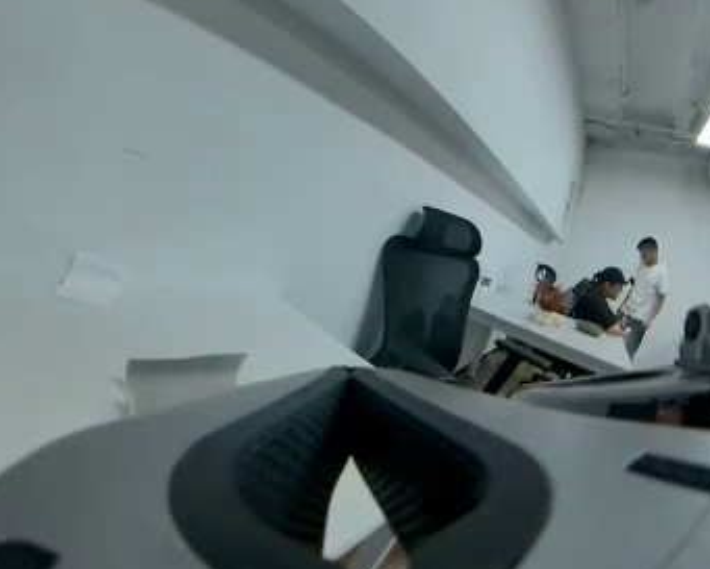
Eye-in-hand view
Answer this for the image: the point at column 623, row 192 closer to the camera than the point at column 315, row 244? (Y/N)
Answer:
N
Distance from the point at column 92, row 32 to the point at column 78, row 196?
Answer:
about 297 mm
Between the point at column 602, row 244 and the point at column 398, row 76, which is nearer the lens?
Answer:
the point at column 398, row 76
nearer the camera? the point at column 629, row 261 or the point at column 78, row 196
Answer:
the point at column 78, row 196
